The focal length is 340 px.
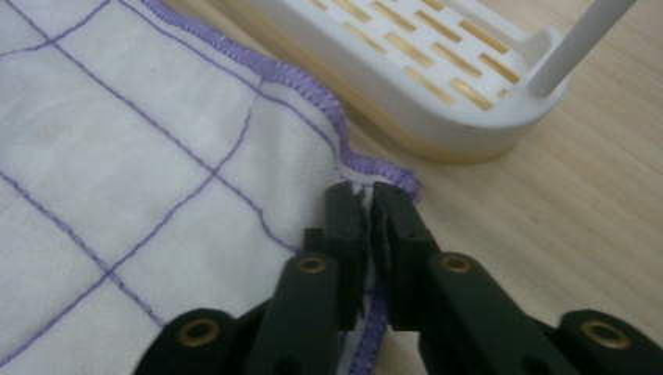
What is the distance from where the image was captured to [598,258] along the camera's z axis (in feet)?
0.374

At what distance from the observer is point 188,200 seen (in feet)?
0.363

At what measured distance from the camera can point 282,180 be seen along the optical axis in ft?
0.310

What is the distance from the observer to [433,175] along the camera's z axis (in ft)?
0.408

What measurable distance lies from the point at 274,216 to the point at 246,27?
10.0 cm

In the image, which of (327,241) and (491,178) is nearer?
(327,241)

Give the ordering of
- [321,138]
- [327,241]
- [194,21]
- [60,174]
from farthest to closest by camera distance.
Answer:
[194,21] > [60,174] > [321,138] > [327,241]

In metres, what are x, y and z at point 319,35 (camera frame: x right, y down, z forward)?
(-0.004, -0.053, 0.119)

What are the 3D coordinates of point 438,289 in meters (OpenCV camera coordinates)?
(0.020, 0.019, 0.062)

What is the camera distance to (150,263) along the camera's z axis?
0.110 m

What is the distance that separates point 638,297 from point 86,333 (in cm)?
17.4

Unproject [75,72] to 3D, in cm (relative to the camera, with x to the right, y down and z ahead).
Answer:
(-10.5, -4.7, 13.8)

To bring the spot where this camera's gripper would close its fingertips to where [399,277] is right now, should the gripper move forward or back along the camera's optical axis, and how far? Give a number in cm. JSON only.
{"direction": "back", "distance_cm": 3.9}

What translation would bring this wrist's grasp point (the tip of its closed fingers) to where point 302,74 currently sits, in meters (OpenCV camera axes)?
(-0.018, -0.044, 0.001)

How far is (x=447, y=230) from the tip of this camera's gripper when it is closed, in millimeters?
33

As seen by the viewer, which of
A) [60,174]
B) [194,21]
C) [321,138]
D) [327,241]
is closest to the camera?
[327,241]

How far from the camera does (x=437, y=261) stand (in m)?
0.068

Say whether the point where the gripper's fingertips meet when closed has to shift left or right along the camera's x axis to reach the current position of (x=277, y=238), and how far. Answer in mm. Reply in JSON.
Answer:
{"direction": "left", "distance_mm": 23}

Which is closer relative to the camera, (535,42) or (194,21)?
(535,42)

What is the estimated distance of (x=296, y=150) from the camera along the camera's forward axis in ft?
0.317

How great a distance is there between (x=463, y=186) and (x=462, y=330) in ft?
0.258

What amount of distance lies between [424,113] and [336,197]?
42 mm

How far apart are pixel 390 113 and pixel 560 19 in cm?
10.7

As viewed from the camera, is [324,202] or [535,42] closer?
[324,202]

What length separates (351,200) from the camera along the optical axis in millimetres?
89

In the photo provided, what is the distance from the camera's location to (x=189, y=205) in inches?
4.45

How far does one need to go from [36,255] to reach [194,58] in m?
0.089
